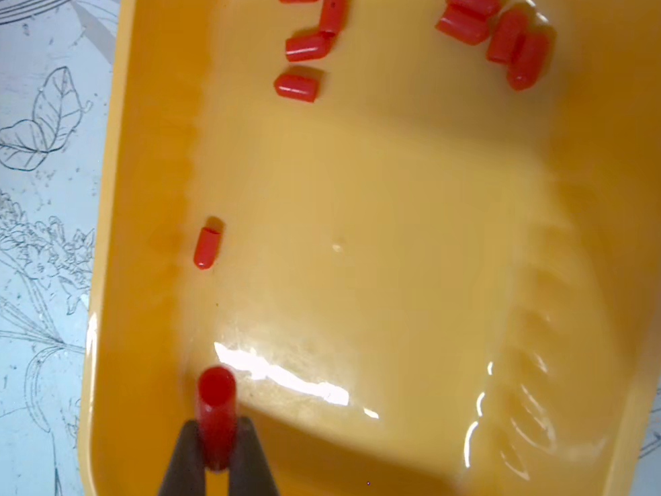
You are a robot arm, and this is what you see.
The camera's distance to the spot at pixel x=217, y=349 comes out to 221mm.
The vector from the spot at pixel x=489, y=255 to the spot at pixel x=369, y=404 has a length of 79mm.
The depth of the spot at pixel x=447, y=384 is 218mm.
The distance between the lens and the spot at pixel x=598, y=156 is 170mm.
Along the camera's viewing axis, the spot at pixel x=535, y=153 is 196mm out.
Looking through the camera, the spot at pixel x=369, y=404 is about 222mm away.
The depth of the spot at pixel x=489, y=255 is 207mm.
